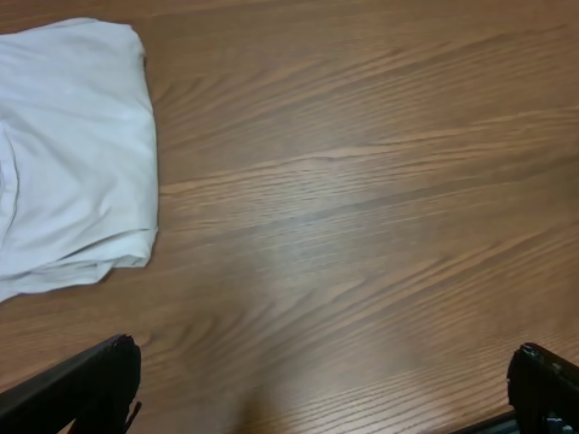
### depth of the surface at (531, 69)
Roughly 52.6 centimetres

### From the camera's point of view, is the surface at (574, 30) more than 23 centimetres away? (yes/no)
Yes

### What's the z-distance of the surface at (134, 364) from the camera?
Roughly 9.8 centimetres

### How far does the surface at (249, 53) lie from the point of view of this shot?
Roughly 50.0 centimetres

### Quick one: depth of the surface at (506, 200)?
Roughly 49.7 centimetres

### I want to know how far the surface at (59, 308) is from the camera.
Roughly 44.6 centimetres

### In this picture, how far from the camera is the surface at (264, 339)?
Roughly 45.5 centimetres

